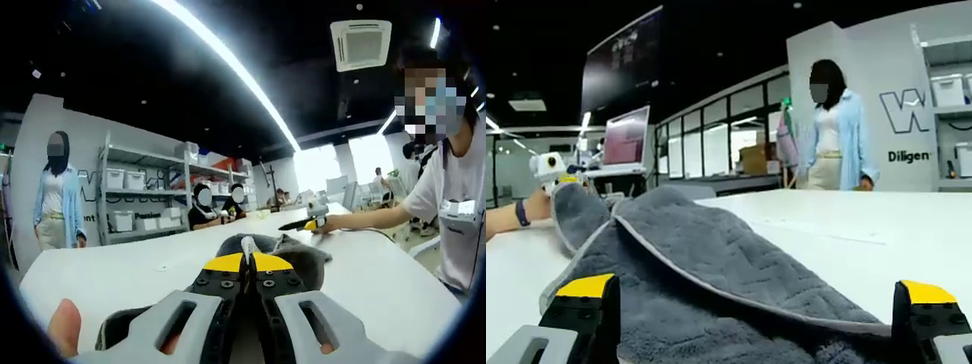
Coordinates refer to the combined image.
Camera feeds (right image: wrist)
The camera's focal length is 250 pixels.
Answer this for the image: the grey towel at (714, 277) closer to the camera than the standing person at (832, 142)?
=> yes
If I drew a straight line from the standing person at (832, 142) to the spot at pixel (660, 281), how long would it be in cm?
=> 139.0cm
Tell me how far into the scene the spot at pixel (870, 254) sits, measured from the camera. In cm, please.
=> 26.7cm
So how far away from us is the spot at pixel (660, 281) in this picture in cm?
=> 21.4cm
